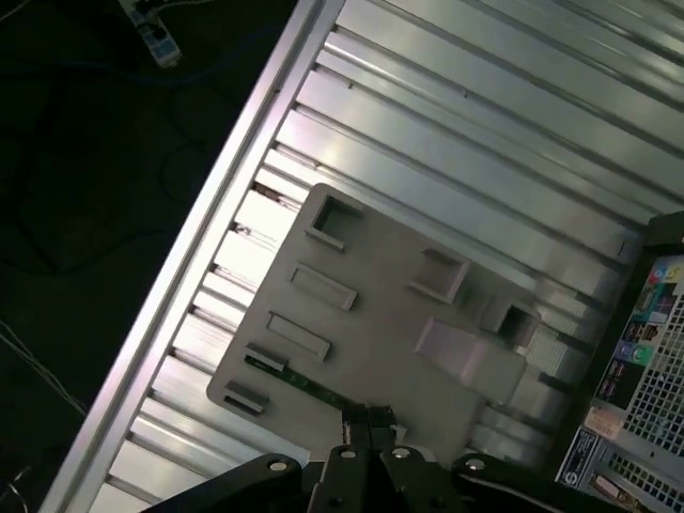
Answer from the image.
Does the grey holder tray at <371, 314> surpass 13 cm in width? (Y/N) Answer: Y
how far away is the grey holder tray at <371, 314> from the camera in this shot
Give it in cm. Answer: 35.9
